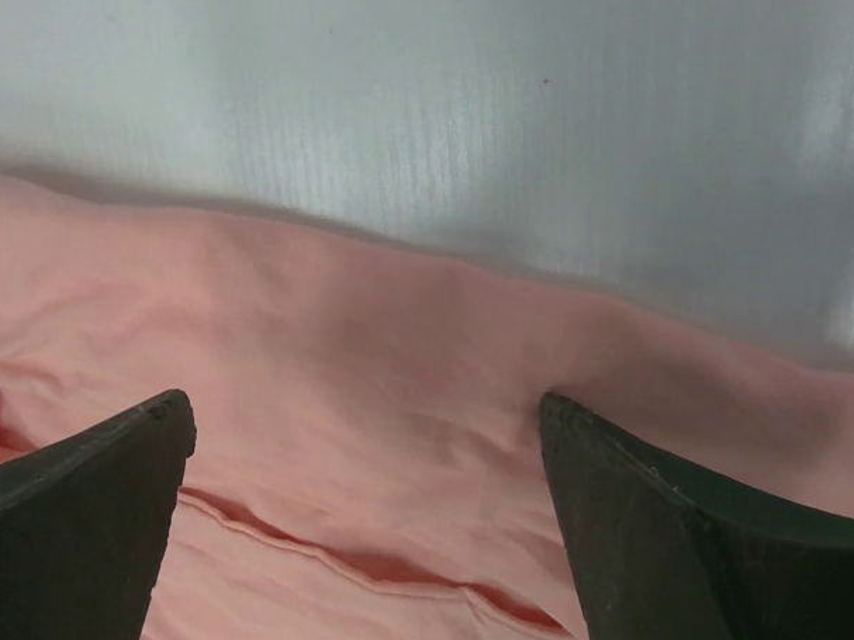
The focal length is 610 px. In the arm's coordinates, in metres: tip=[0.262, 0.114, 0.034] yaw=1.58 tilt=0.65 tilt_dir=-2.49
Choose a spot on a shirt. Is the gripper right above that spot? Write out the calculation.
Shirt: at (366, 324)
Going straight down, the gripper lands at: (397, 380)
Gap right in the picture ≈ -0.010 m
Gap up in the picture ≈ 0.014 m
Picture right, in the arm's axes = (cos(yaw), sin(yaw)) = (cos(1.58), sin(1.58)) = (-0.009, 1.000)
Picture up, in the arm's axes = (-sin(yaw), cos(yaw)) = (-1.000, -0.009)
Move = gap right · picture right + gap up · picture up = -0.010 · (-0.009, 1.000) + 0.014 · (-1.000, -0.009) = (-0.014, -0.010) m
Target = tip + move = (0.262, 0.114) + (-0.014, -0.010) = (0.248, 0.104) m
Length of the move = √((-0.014)² + (-0.010)²) = 0.017 m
Lined up (within 0.02 m)? 0.017 < 0.02, so yes
